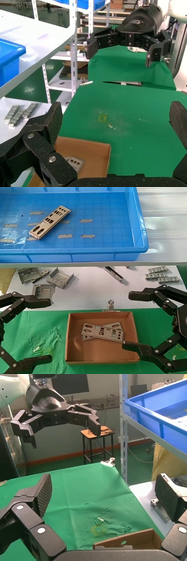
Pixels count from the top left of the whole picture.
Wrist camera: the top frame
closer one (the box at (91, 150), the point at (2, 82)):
The point at (2, 82).
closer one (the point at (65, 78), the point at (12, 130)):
The point at (12, 130).
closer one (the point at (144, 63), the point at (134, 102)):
The point at (134, 102).
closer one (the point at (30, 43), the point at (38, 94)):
The point at (30, 43).
